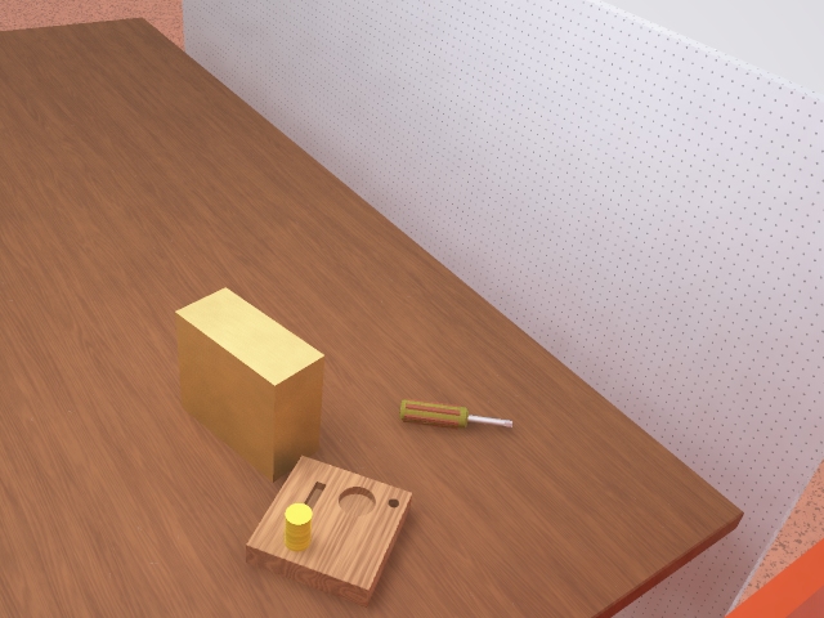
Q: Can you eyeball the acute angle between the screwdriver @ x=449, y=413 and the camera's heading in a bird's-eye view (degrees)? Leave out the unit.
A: 90
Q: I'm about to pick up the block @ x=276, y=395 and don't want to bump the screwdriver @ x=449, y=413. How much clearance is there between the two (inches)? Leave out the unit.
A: 4
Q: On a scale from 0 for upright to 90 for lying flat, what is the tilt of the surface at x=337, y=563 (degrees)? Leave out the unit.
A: 90
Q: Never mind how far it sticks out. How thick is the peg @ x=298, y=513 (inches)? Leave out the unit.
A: 1
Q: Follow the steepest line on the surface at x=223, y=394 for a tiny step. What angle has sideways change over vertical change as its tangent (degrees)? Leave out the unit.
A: 0
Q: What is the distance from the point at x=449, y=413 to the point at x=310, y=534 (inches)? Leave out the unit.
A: 9
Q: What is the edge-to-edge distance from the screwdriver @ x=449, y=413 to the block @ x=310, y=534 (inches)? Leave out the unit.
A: 4
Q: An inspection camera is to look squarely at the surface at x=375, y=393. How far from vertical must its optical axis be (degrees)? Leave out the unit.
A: 0
